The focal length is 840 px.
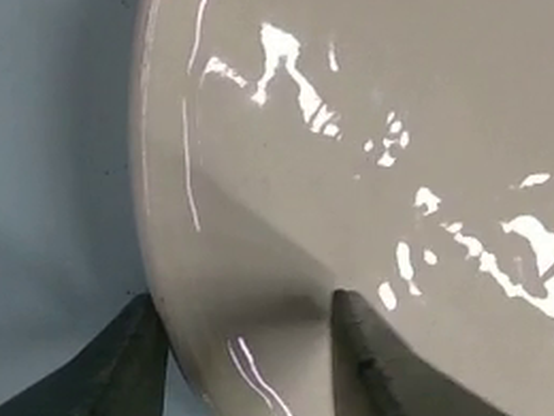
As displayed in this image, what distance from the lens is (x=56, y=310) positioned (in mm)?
144

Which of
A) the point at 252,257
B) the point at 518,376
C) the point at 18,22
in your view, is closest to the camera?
the point at 18,22

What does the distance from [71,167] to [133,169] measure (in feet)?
0.03

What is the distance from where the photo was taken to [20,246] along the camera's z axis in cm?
13.8

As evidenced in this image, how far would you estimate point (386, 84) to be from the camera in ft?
0.47

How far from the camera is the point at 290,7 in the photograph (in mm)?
134

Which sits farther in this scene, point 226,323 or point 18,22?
point 226,323

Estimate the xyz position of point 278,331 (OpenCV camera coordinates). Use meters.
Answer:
(0.000, 0.023, 0.154)

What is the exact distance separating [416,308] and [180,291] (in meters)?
0.05

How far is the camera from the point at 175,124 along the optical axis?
0.441ft

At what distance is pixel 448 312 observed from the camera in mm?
166

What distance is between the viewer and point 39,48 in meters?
0.13

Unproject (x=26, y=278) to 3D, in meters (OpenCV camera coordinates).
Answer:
(-0.043, 0.012, 0.140)

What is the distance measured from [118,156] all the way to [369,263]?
5.1 centimetres

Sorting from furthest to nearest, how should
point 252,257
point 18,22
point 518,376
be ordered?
1. point 518,376
2. point 252,257
3. point 18,22

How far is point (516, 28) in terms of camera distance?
149 mm

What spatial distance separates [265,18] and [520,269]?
0.246 ft

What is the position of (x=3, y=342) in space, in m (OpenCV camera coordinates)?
(-0.048, 0.023, 0.143)

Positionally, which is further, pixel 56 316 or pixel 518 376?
pixel 518 376

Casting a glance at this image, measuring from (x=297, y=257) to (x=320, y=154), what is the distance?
0.063ft

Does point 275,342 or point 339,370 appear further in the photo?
point 275,342

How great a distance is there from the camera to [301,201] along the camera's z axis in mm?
147

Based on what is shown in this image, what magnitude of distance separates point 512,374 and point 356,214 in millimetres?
56
